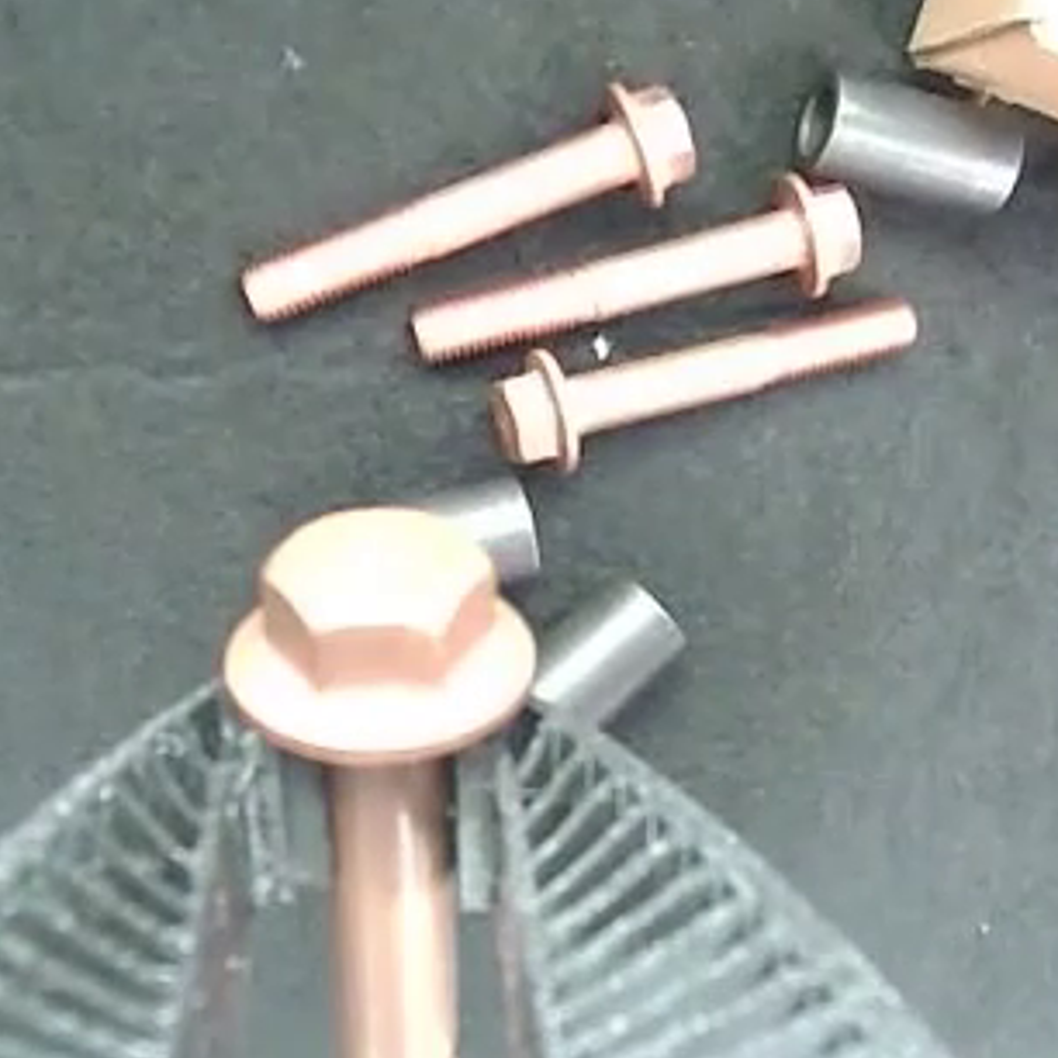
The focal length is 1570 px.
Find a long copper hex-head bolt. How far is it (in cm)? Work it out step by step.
Pixel: (637, 150)
Edges: (289, 317), (685, 119)
Apparent size = √((685 − 289)² + (317 − 119)²) = 443 px
Real size ≈ 6.8 cm
Distance = focal length × real size ÷ apparent size = 1570 × 6.8 ÷ 443 = 24.1 cm
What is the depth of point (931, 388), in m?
0.26
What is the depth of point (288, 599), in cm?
11.6
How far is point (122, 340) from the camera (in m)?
0.24
